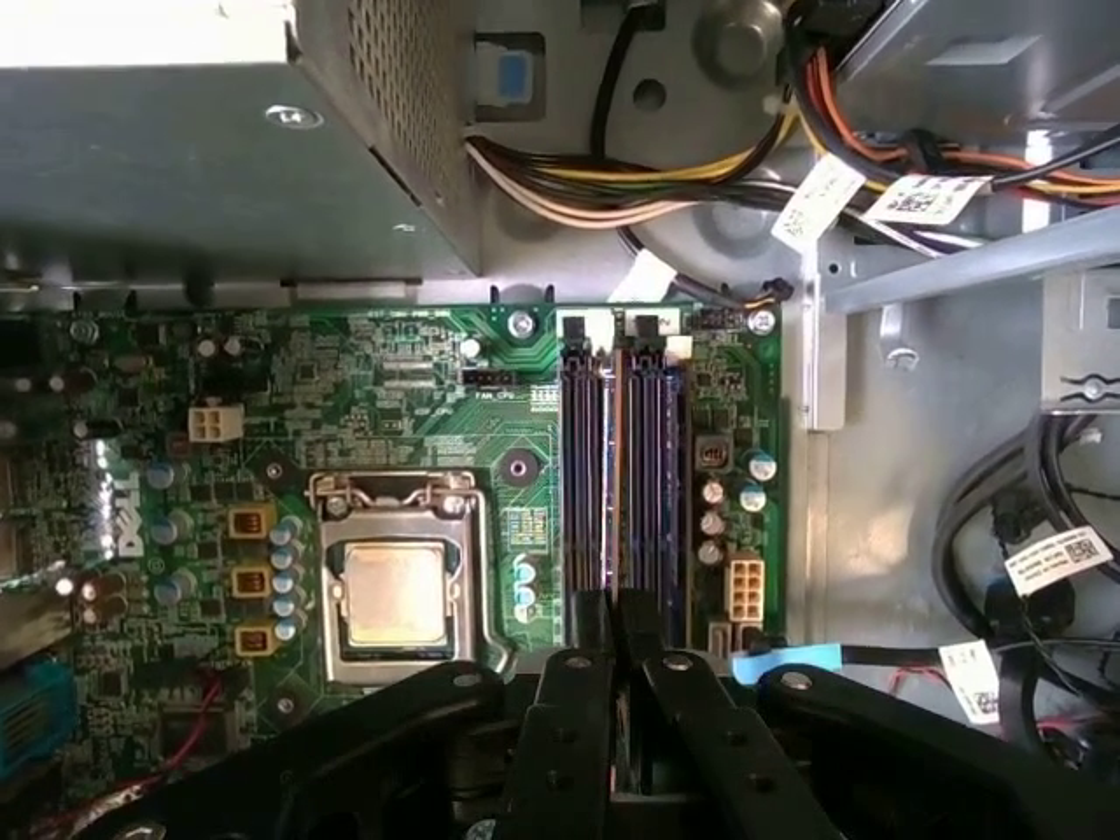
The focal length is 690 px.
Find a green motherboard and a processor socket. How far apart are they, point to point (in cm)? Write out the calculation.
Green motherboard: pixel (308, 503), depth ≈ 21.1 cm
Processor socket: pixel (394, 602), depth ≈ 21.1 cm
Difference across the image ≈ 4.0 cm
Depth difference = 21.1 - 21.1 = 0.0 cm
Distance = sqrt(difference across the image^2 + depth difference^2) = sqrt(4.0^2 + 0.0^2) = 4.0 cm
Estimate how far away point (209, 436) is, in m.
0.20
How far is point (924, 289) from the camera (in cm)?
15.3
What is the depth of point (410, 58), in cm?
11.7
